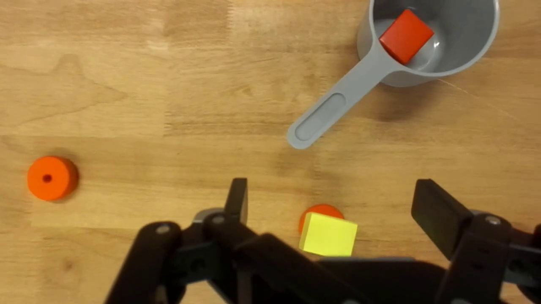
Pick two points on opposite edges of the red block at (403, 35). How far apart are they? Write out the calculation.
True size ≈ 2.7 cm
Opposite edges: (391, 24), (419, 50)
Apparent size = √((419 − 391)² + (50 − 24)²) = 38 px
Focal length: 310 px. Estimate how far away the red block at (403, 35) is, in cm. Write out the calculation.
Distance = focal length × true size ÷ apparent size = 310 × 2.7 ÷ 38 = 22.0 cm
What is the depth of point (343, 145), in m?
0.26
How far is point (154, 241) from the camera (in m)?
0.10
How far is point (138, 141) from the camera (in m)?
0.26
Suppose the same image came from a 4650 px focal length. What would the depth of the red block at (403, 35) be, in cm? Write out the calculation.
Distance = focal length × true size ÷ apparent size = 4650 × 2.7 ÷ 38 = 330.4 cm
